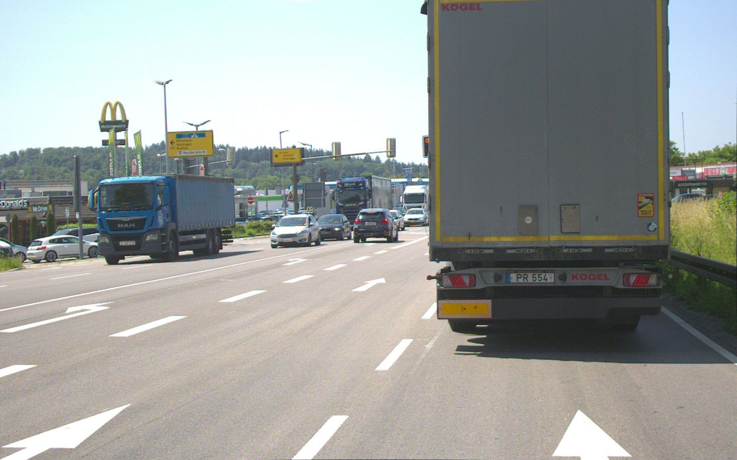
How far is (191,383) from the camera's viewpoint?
11.9m

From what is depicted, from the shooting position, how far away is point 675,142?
1340 cm

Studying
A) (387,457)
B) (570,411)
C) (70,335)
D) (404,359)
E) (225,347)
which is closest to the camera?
(387,457)

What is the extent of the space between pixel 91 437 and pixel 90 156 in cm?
5859

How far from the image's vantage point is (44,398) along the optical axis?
433 inches

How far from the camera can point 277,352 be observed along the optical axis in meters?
14.7

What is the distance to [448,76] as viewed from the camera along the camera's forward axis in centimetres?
1372

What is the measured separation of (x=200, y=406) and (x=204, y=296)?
522 inches

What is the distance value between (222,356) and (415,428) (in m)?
5.31

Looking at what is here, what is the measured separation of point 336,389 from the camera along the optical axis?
11.5m

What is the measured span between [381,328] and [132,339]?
3.29 metres

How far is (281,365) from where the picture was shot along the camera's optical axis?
13474 millimetres

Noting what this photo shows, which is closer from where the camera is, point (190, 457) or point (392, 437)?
point (190, 457)

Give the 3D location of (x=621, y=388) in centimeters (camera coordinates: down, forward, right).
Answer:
(141, 1140, 221)

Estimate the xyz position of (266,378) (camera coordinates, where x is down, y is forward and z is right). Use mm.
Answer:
(1424, 12256, -930)

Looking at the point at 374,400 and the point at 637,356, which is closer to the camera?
the point at 374,400

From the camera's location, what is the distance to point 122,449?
8.50 meters

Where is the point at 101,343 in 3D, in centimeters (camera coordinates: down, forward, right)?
(140, 1566, -315)

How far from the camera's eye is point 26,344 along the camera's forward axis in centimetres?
1541

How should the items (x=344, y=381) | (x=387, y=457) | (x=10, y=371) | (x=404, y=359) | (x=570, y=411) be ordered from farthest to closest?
(x=404, y=359) > (x=10, y=371) > (x=344, y=381) > (x=570, y=411) > (x=387, y=457)

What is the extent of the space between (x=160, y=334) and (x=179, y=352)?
223 centimetres

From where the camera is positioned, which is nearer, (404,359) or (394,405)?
(394,405)

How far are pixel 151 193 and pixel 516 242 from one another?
35.6 meters
